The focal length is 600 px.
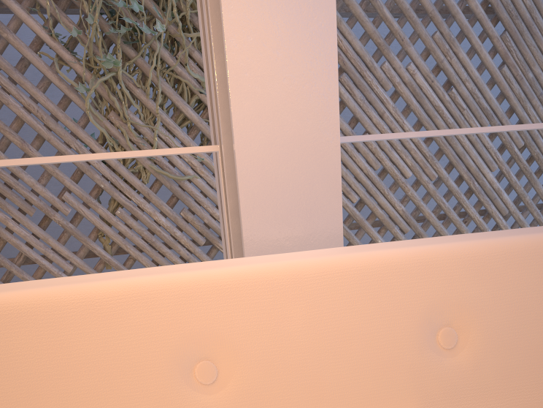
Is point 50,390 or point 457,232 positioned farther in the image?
point 457,232

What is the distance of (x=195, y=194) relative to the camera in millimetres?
2488

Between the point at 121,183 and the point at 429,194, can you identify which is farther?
the point at 429,194

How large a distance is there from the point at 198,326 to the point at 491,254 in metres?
0.28

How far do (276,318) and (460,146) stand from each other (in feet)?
8.40

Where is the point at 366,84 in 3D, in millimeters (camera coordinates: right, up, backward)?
(369, 423, -2759)

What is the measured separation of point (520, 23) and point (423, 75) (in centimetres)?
49

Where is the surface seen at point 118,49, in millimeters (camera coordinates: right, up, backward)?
(-508, 466, -2379)

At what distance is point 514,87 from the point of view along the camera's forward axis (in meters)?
3.02

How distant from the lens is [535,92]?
3074 millimetres

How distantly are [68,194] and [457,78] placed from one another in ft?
5.42

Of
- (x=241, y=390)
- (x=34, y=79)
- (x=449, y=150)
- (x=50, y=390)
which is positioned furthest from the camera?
(x=34, y=79)

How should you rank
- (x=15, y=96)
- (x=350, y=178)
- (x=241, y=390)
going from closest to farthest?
1. (x=241, y=390)
2. (x=15, y=96)
3. (x=350, y=178)

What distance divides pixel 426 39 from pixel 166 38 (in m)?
1.04

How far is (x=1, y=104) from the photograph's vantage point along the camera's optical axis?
2.33 m

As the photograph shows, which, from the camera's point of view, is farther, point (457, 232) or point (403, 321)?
point (457, 232)

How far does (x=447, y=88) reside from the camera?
2965 millimetres

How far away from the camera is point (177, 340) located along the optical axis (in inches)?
19.2

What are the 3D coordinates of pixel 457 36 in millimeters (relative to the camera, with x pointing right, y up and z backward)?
(768, 624, -2990)

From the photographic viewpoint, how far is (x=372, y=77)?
2.77 metres

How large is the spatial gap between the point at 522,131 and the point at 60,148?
1975 mm

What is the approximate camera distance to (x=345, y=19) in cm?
415

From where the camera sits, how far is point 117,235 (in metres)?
2.37
